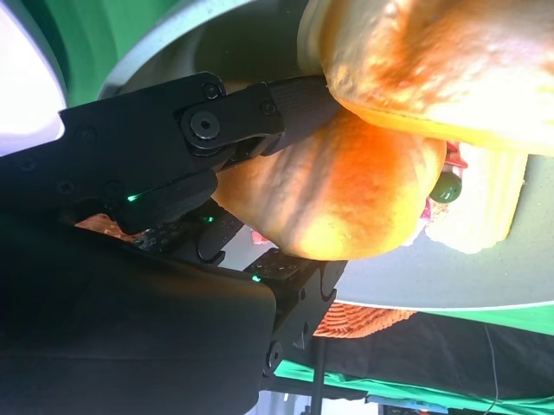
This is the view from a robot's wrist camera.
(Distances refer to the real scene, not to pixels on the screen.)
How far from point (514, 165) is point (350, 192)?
around 93 millimetres
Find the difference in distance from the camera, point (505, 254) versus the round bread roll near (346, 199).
around 69 millimetres
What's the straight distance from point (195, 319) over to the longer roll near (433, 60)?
around 70 millimetres
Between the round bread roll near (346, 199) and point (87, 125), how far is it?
around 65 millimetres
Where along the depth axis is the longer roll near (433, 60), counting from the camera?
around 67 millimetres
